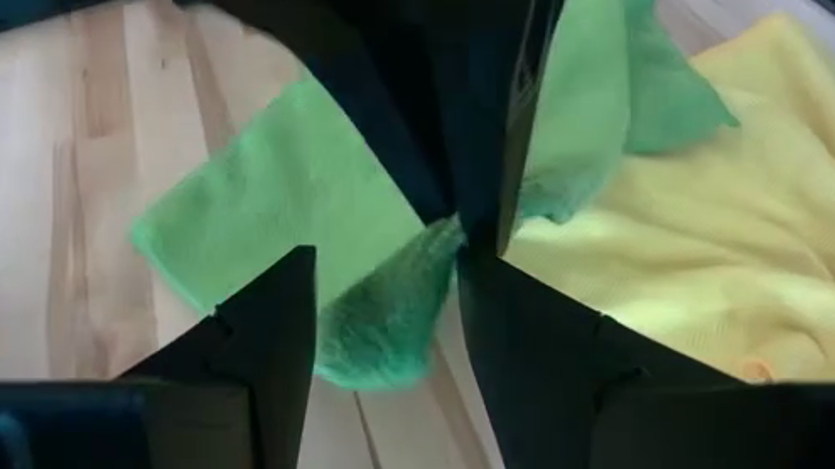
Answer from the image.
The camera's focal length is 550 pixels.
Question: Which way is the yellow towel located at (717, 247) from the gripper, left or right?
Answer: My answer: right.

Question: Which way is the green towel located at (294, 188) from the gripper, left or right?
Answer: My answer: left.

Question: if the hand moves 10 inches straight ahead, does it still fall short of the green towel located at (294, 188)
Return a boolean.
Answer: False

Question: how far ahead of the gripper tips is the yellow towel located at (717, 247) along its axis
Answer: 13.5 centimetres ahead.

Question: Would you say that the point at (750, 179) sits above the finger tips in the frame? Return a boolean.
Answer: True.

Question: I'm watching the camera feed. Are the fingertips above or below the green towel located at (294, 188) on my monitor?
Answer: In the picture, the fingertips are below the green towel located at (294, 188).

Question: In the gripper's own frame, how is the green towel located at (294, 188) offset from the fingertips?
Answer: It's 3.6 centimetres left, 5.7 centimetres down and 18.8 centimetres forward.

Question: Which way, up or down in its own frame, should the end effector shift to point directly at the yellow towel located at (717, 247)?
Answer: Move down.

